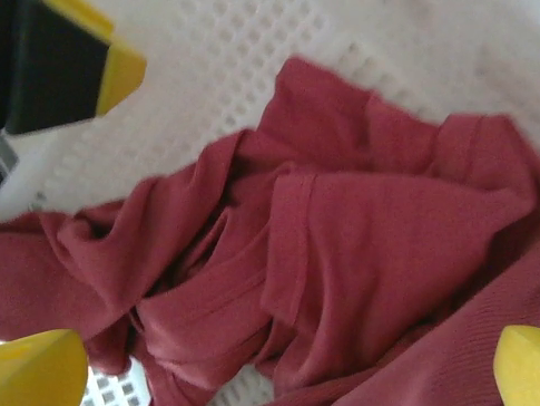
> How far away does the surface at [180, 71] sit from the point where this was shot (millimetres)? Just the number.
356
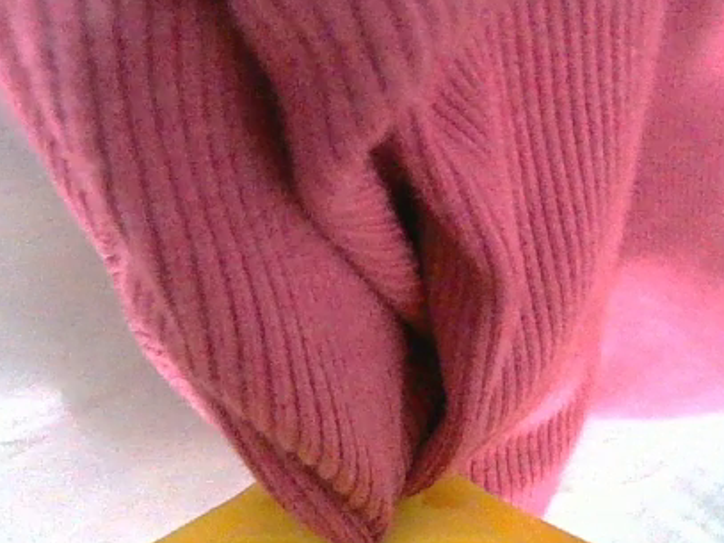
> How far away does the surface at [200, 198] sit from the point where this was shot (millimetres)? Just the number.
68
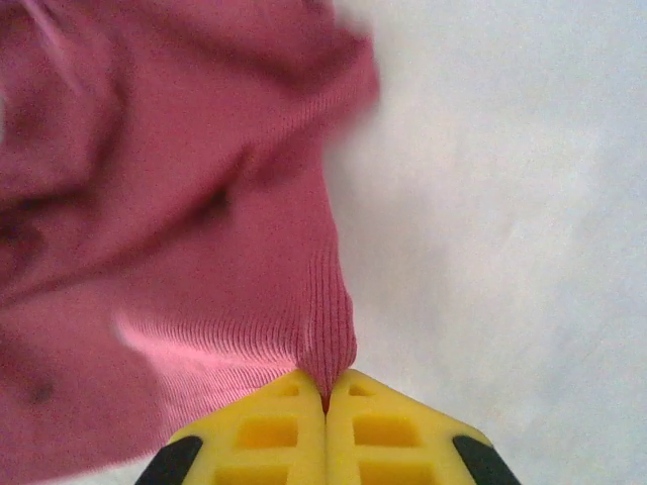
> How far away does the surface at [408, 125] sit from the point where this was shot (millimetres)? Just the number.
202
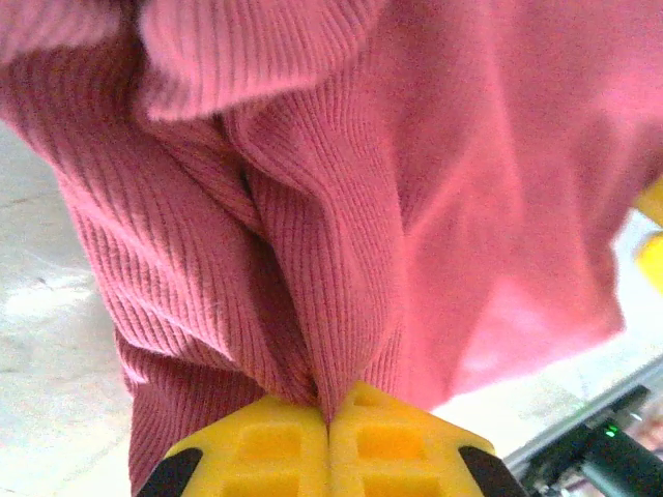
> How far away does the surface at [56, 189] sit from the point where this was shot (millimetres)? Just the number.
87
